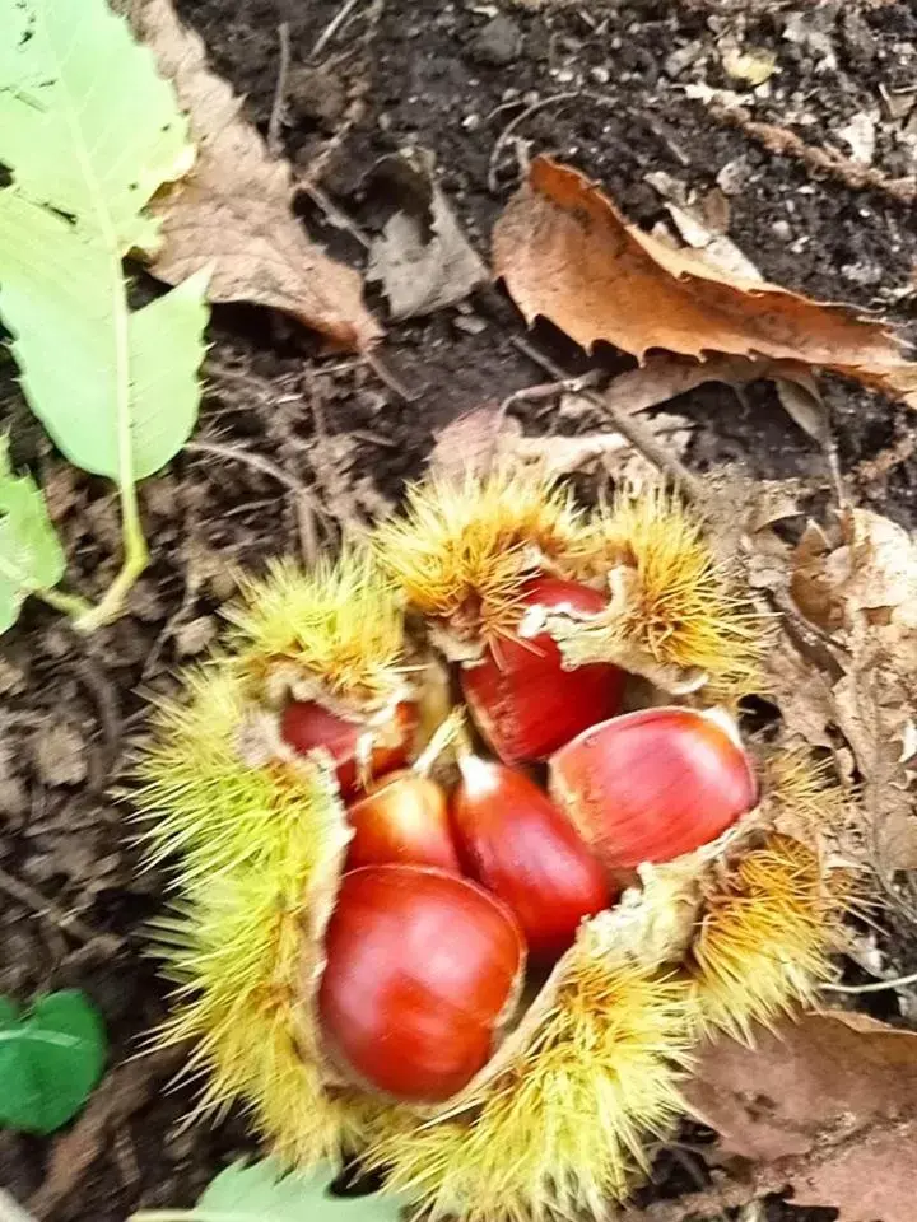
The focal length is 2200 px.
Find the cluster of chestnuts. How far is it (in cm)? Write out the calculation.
Pixel: (499, 847)
Edge pixels: (331, 1045), (622, 671)
Span in pixels = sqrt((622 - 331)^2 + (1045 - 671)^2) = 474 px
Physical span ≈ 6.0 cm
Depth = focal length * physical span / span in pixels = 2200 * 6.0 / 474 = 27.8 cm
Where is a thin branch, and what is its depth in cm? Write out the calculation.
Pixel: (623, 424)
Edge pixels: (513, 336), (699, 489)
Span in pixels = sqrt((699 - 513)^2 + (489 - 336)^2) = 241 px
Physical span ≈ 3.6 cm
Depth = focal length * physical span / span in pixels = 2200 * 3.6 / 241 = 32.9 cm
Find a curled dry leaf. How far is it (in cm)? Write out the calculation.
Pixel: (422, 243)
Edge pixels: (406, 152), (432, 312)
Span in pixels = sqrt((432 - 406)^2 + (312 - 152)^2) = 162 px
Physical span ≈ 2.4 cm
Depth = focal length * physical span / span in pixels = 2200 * 2.4 / 162 = 32.6 cm
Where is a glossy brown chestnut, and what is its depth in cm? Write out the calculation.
Pixel: (418, 978)
Edge pixels: (410, 1100), (423, 868)
Span in pixels = sqrt((423 - 410)^2 + (1100 - 868)^2) = 232 px
Physical span ≈ 2.8 cm
Depth = focal length * physical span / span in pixels = 2200 * 2.8 / 232 = 26.6 cm
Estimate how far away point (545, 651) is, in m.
0.288
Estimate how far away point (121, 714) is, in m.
0.302
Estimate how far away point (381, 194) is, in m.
0.333
